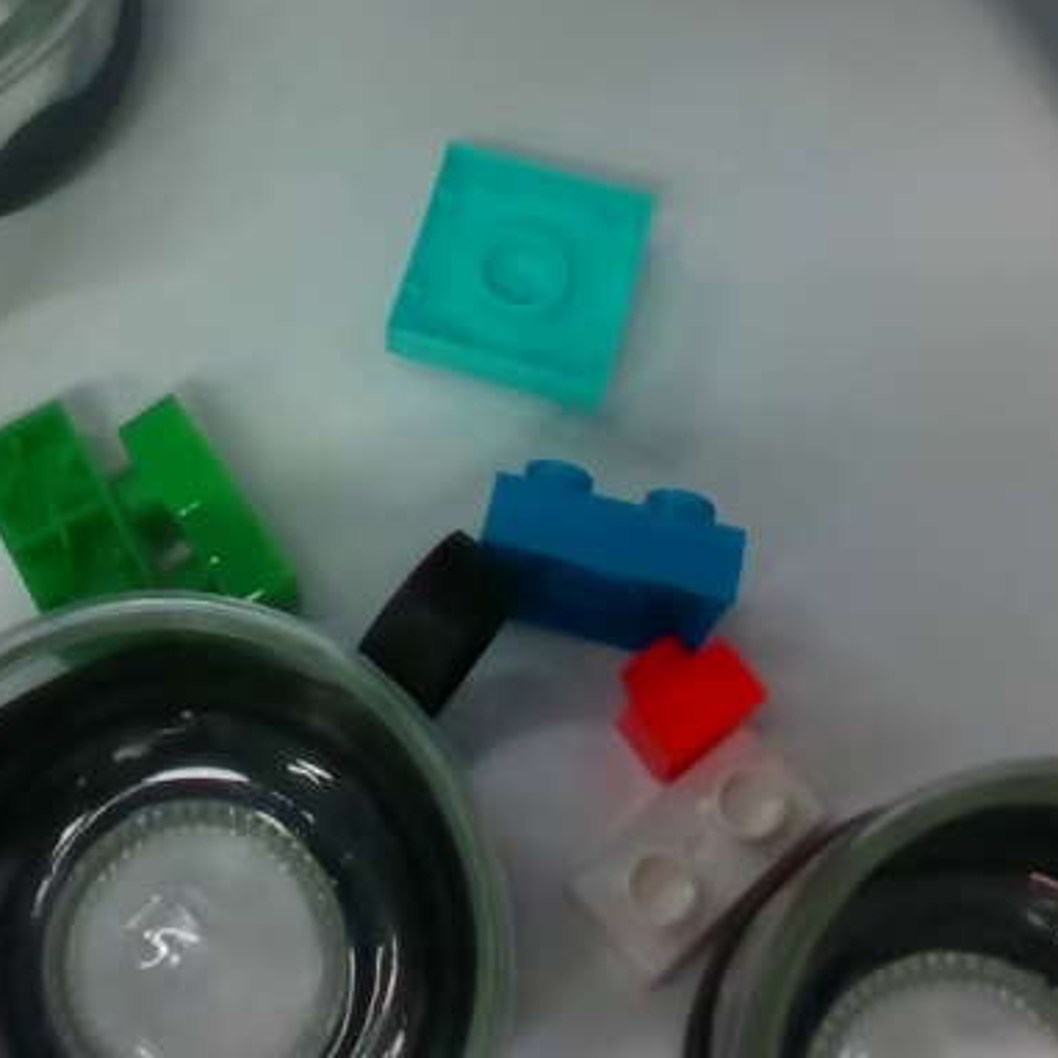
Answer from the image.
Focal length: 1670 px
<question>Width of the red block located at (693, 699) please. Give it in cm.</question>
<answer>My estimate is 1.8 centimeters.</answer>
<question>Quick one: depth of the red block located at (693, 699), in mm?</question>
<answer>I'd say 225 millimeters.</answer>
